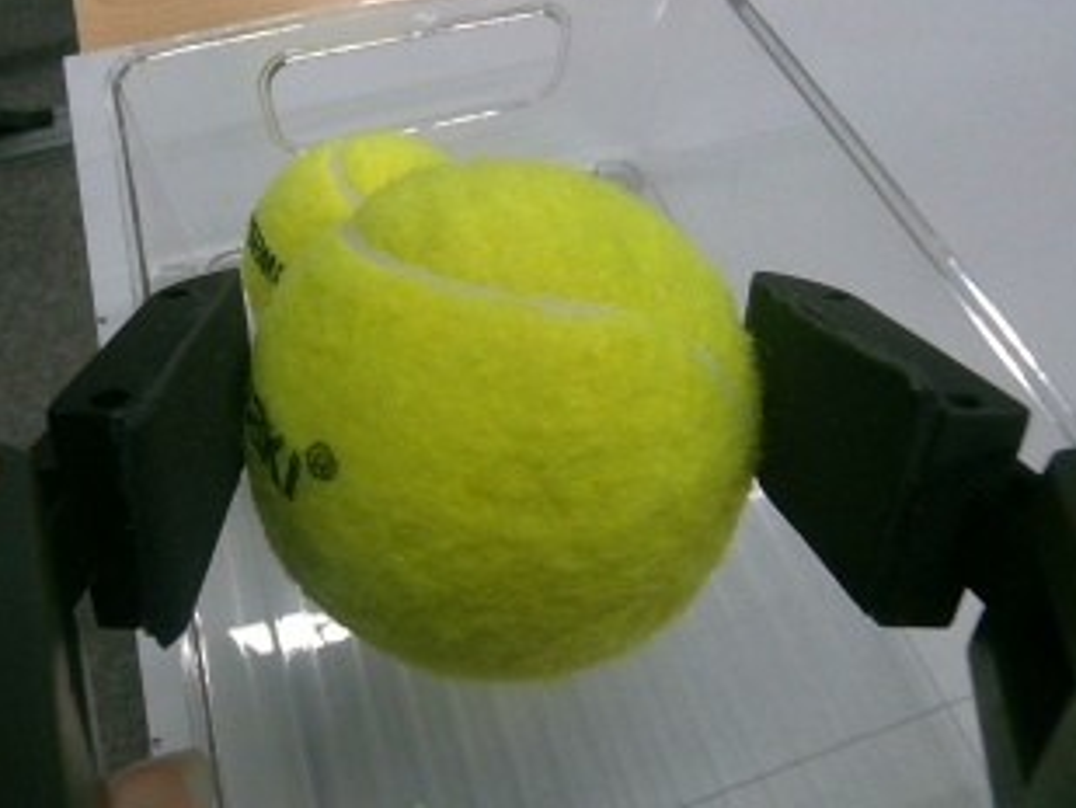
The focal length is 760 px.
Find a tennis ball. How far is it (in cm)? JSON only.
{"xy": [503, 402], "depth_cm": 6.6}
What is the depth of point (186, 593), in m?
0.083
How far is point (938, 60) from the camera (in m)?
0.289
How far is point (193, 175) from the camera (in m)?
0.240
